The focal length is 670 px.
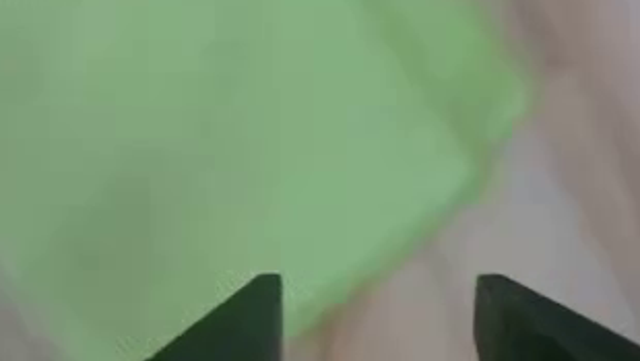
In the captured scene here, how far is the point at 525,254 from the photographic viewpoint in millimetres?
221

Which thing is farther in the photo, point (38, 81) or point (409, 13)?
point (409, 13)

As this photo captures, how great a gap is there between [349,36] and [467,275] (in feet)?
0.278

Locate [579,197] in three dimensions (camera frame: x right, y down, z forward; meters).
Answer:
(0.089, 0.006, 0.228)

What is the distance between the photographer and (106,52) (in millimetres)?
187

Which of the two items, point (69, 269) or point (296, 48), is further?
point (296, 48)

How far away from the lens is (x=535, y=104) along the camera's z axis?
22.6 cm

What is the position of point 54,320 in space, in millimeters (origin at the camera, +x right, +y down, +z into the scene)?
(-71, 38, 179)

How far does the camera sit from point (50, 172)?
0.181 meters

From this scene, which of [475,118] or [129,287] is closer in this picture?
[129,287]

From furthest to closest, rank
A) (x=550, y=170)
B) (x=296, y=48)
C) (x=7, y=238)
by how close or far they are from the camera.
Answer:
(x=550, y=170) → (x=296, y=48) → (x=7, y=238)

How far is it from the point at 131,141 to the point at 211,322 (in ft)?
0.376

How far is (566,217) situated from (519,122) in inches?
1.43

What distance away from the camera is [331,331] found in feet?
0.657

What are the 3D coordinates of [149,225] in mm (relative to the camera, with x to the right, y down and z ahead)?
(-48, 13, 187)

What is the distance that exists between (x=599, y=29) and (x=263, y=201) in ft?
0.444

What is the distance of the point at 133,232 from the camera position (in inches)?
7.33

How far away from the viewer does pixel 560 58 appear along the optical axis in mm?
230

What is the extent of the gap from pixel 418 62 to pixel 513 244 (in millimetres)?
67

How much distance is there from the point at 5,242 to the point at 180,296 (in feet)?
0.160

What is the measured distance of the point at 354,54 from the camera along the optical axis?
208mm

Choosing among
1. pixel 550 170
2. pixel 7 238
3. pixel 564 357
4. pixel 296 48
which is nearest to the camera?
pixel 564 357

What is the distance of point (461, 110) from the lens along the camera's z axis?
0.714 ft
